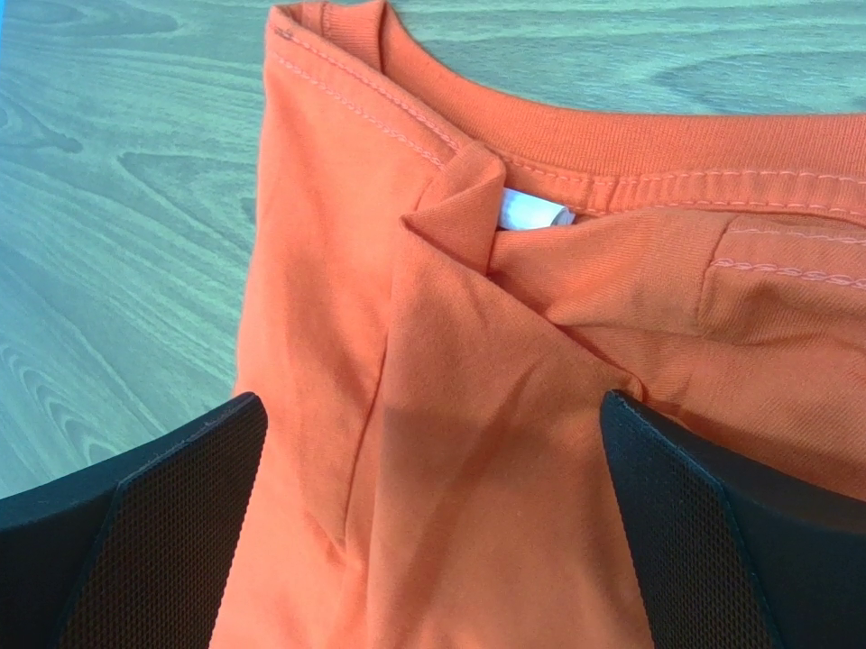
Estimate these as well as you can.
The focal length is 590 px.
Which half of the picture (right or left) would you mask so that the part of the orange t-shirt located at (777, 285) stays visible?
left

Should a rope on the orange t-shirt located at (777, 285) be pulled rightwards to centre it in the frame?
no

